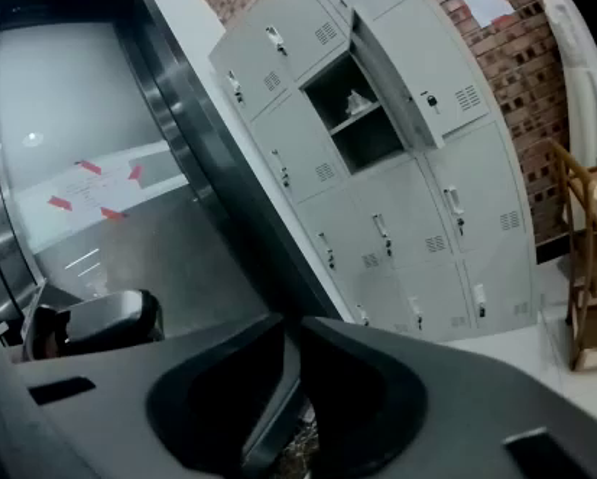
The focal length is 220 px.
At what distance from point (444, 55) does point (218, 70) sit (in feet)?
3.21

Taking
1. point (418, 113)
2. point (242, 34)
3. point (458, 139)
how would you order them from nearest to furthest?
point (418, 113) < point (458, 139) < point (242, 34)

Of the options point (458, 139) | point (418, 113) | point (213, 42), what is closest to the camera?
point (418, 113)

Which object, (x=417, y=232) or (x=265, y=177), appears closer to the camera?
(x=417, y=232)

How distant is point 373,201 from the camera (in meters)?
0.84

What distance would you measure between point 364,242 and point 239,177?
2.037 ft

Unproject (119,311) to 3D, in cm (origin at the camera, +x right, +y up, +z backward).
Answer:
(-12.5, -5.5, -12.7)

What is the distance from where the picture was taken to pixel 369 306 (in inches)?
44.69

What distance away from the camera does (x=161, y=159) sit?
0.85 meters

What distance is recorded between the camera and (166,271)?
0.81 meters

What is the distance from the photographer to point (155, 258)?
782 mm

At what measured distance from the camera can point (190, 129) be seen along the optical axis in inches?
35.10

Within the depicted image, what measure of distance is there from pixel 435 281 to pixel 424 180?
45.9 cm

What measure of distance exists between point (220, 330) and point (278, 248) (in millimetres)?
906

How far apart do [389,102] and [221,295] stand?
1019 mm

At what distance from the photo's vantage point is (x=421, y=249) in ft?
2.74

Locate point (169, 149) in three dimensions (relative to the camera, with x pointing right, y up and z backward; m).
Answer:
(-0.615, 0.413, -0.887)

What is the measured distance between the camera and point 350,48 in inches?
22.00

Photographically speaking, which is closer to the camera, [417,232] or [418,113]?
[418,113]

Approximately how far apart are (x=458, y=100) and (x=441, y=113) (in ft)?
0.23

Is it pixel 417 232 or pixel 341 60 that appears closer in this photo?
pixel 341 60

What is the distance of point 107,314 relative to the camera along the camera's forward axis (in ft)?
0.41

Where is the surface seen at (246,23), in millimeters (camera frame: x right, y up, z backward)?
(-227, 922, -661)
